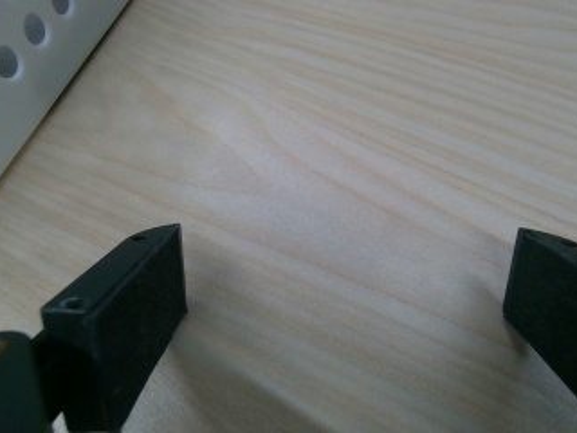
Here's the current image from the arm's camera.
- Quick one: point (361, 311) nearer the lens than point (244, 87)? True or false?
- True.
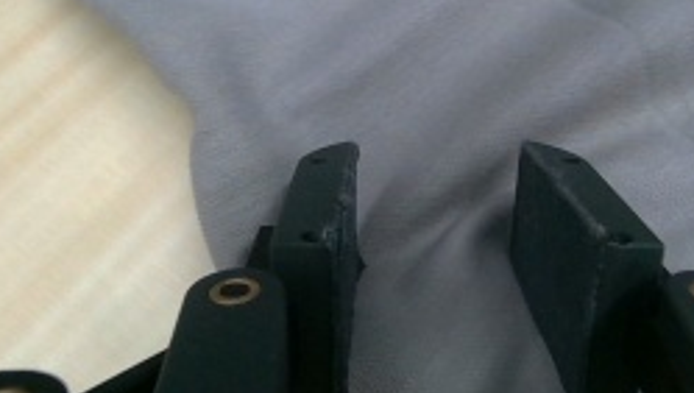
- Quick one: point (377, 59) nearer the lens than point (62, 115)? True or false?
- True.
